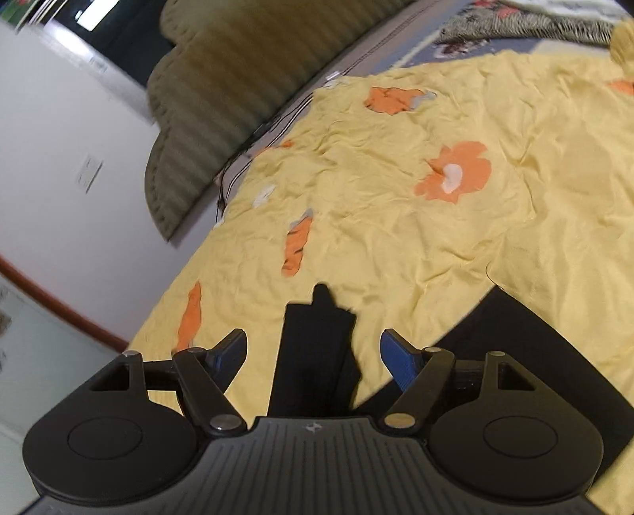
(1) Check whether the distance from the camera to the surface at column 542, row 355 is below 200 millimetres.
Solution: Yep.
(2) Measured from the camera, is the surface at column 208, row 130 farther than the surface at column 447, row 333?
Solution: Yep.
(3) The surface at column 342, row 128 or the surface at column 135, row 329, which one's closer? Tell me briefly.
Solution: Pretty sure it's the surface at column 342, row 128.
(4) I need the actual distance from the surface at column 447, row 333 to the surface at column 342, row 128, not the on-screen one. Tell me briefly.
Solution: 418 millimetres
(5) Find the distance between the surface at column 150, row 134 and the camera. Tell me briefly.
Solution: It's 1060 millimetres away.
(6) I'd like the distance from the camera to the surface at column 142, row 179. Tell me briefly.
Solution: About 1132 millimetres from the camera.
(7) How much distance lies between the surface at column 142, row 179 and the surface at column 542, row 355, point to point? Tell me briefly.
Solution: That's roughly 1415 millimetres.
